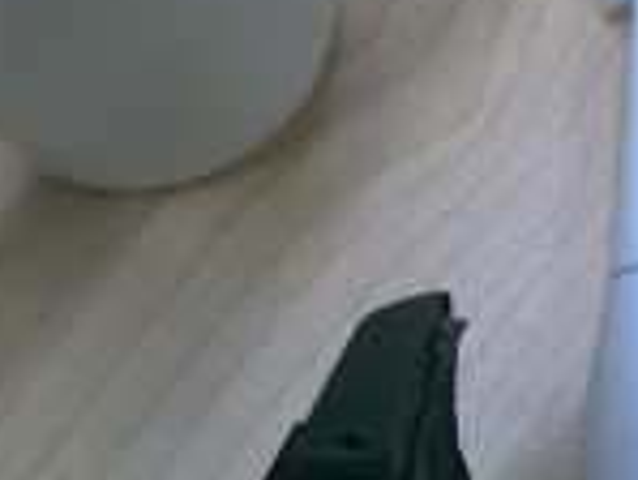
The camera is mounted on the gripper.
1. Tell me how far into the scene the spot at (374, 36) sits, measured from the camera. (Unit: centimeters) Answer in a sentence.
The camera sees the spot at (374, 36) at a depth of 18.4 centimeters.
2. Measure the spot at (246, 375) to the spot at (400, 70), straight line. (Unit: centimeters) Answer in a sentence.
As the crow flies, the spot at (246, 375) to the spot at (400, 70) is 6.3 centimeters.
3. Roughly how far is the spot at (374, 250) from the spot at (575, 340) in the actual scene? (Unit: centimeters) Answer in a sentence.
The spot at (575, 340) lies at a distance from the spot at (374, 250) of about 4.0 centimeters.
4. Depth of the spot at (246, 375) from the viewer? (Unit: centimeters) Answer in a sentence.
Judging by eye, the spot at (246, 375) is 16.7 centimeters from the camera.
